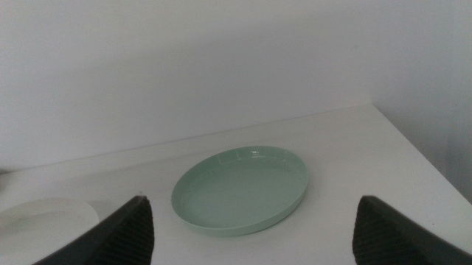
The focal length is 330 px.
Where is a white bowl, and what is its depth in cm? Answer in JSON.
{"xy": [44, 216], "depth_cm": 50.4}
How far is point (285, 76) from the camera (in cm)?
60.3
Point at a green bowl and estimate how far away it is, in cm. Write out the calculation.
Pixel: (240, 191)
Edge pixels: (173, 208), (308, 174)
Span in pixels = √((308 − 173)² + (208 − 174)²) = 139 px
True span ≈ 18.1 cm
Depth = focal length × true span / span in pixels = 330 × 18.1 / 139 = 43.0 cm
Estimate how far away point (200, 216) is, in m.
0.419
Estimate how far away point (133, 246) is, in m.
0.100
